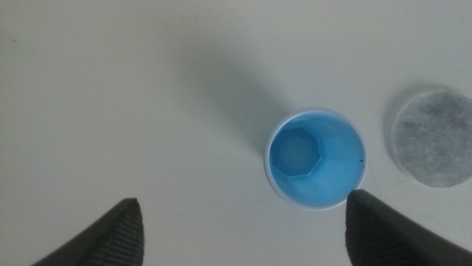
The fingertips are 7.6 in off the table.
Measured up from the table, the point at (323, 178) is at 0.9 in.
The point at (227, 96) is 0.0 in above the table.
